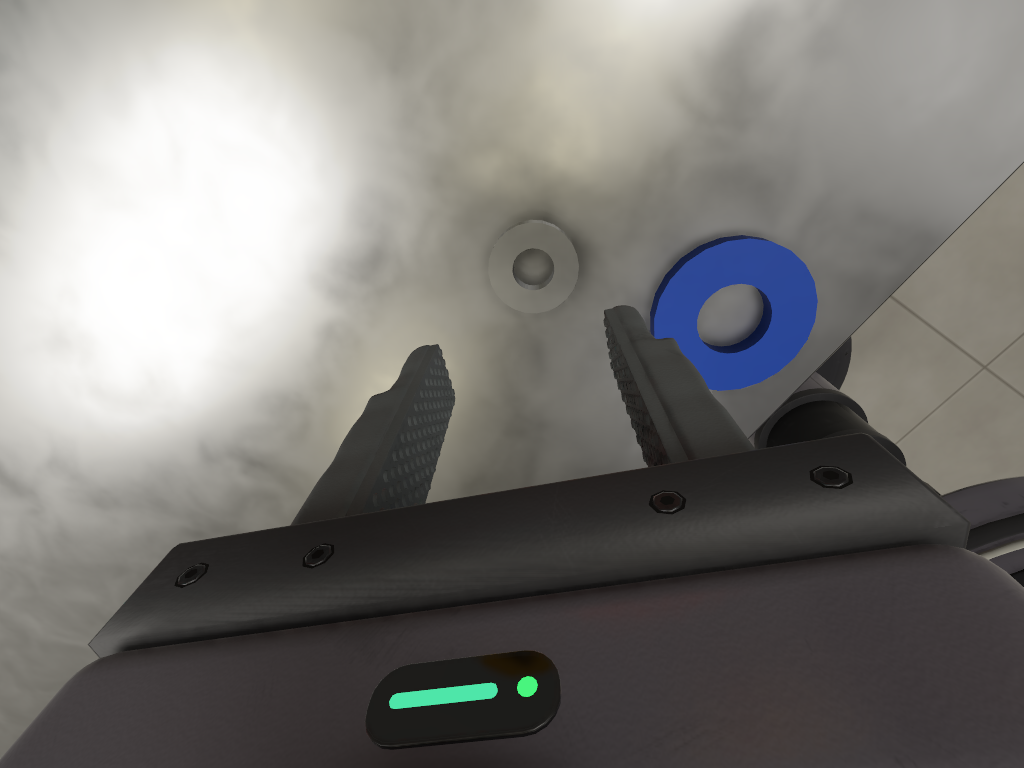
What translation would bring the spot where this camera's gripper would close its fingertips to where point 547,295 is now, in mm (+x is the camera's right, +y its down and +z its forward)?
(17, -46, 129)

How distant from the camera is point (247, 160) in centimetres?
30.1

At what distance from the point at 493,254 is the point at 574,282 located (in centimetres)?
5.3

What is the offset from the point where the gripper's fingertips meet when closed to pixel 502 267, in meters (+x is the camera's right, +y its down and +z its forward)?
(-0.011, -0.062, 0.123)

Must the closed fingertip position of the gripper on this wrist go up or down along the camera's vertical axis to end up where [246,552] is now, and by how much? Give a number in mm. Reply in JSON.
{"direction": "down", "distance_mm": 37}

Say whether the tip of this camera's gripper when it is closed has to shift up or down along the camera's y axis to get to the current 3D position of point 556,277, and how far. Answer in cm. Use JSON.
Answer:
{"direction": "up", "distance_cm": 5.6}

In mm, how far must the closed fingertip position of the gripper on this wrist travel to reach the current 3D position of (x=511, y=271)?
138

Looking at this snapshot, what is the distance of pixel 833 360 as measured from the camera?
99.8 cm

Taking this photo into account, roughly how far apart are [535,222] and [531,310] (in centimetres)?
5.4

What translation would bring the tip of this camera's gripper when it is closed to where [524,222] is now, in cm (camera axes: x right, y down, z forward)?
(0.2, -8.8, 11.7)

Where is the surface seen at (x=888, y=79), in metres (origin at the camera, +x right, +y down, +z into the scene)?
(0.203, -0.164, 0.269)

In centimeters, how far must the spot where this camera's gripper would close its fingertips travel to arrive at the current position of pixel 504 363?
16.5

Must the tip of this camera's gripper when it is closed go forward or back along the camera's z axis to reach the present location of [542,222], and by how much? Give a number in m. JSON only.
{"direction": "forward", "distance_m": 0.114}

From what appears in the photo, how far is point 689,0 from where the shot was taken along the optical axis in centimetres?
25.8

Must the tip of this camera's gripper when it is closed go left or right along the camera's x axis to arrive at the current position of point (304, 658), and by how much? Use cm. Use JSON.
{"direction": "left", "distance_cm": 2.9}

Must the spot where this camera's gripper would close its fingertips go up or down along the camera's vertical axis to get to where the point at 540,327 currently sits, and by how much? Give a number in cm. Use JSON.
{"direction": "up", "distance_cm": 2.8}

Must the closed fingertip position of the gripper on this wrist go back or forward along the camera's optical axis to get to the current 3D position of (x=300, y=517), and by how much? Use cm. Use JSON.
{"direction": "back", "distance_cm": 8.4}

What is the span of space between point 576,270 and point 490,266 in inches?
2.09

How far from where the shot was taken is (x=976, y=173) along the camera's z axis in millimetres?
286

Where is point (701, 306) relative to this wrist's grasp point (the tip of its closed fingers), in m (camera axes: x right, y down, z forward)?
(0.114, -0.038, 0.128)
